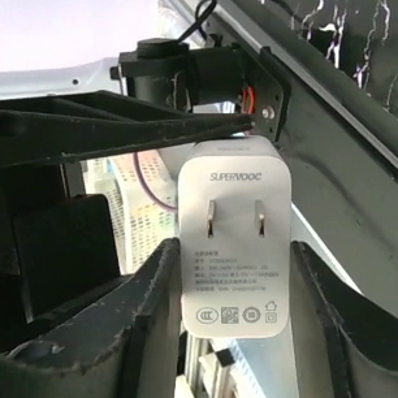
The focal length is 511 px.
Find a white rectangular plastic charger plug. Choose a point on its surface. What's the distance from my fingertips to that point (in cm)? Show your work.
Where the fingertips would meet: at (237, 244), depth: about 14.9 cm
White rectangular plastic charger plug: at (234, 297), depth: about 14.7 cm
Forward = object depth - fingertip depth = 14.7 - 14.9 = -0.2 cm
Right of the fingertips: about -0.1 cm
Down from the fingertips: about 1.5 cm
Total distance = sqrt(forward^2 + right^2 + down^2) = sqrt((-0.2)^2 + (-0.1)^2 + 1.5^2) = 1.5 cm
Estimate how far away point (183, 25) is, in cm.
72.5
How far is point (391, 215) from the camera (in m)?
0.407
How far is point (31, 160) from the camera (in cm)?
16.3
